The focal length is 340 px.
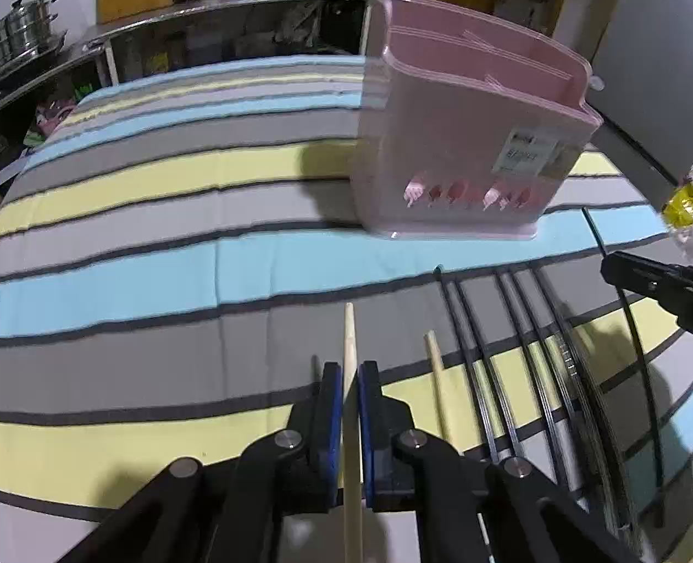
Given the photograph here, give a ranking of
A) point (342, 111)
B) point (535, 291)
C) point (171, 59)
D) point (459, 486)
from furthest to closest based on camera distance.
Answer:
1. point (171, 59)
2. point (342, 111)
3. point (535, 291)
4. point (459, 486)

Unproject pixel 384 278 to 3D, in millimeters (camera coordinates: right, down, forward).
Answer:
(22, -2, 196)

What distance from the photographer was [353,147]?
0.272 m

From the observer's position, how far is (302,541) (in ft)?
0.370

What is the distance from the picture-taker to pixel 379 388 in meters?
0.103

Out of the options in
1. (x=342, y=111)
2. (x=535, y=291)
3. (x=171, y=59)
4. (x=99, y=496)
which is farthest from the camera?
(x=171, y=59)

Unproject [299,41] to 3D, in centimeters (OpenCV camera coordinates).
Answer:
(-22.1, -111.9, 128.1)

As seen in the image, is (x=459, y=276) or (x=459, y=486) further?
(x=459, y=276)

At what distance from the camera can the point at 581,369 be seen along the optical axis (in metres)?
0.174

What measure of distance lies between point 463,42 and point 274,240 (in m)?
0.169

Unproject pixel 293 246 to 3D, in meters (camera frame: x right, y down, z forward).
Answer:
(-0.032, -0.021, 0.202)

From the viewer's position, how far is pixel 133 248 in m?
0.187

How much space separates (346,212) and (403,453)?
0.174 meters

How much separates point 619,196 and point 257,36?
4.922ft

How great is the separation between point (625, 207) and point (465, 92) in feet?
0.977

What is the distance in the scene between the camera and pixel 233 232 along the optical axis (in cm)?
20.3

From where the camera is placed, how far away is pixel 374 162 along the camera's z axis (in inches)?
7.61

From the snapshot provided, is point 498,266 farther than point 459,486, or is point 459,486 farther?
point 498,266

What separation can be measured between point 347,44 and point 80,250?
1578mm

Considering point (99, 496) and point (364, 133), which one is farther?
point (364, 133)

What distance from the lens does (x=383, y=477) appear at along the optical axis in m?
0.070

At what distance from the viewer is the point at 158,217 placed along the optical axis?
0.204 meters

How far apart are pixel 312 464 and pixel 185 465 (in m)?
0.031
